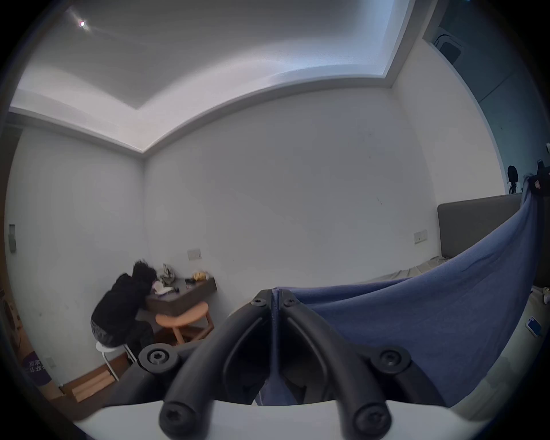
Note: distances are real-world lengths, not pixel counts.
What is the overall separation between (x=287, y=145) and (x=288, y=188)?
0.387 m

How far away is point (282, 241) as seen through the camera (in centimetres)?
134.0

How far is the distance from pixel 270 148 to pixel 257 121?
1.127 feet

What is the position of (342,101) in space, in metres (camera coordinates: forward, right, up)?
(1.230, 0.658, 1.166)

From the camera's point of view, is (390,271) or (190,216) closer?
(390,271)

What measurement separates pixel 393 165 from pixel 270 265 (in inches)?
55.96

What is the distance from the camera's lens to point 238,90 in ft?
4.308

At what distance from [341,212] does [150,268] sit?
5.865ft

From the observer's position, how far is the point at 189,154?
4.989 feet

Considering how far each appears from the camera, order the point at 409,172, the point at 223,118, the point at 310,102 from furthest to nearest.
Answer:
the point at 223,118 → the point at 310,102 → the point at 409,172

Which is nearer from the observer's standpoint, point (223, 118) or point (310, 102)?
point (310, 102)

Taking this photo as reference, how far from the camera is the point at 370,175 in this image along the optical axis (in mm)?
1203

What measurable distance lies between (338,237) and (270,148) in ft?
3.165

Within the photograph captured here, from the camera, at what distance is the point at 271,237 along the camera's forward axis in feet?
4.448

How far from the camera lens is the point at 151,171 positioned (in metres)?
1.653

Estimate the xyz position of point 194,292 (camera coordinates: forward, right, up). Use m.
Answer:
(1.163, -0.666, -0.595)

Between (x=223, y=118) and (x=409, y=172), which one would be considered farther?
(x=223, y=118)

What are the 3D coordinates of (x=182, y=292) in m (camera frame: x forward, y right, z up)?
(1.066, -0.724, -0.567)

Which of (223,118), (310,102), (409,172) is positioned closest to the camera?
(409,172)

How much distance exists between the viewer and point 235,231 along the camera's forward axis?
1419mm

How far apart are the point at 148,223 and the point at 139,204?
281 mm

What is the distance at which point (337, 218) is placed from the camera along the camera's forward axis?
1.257 meters

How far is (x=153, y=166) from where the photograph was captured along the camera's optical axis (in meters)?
1.647
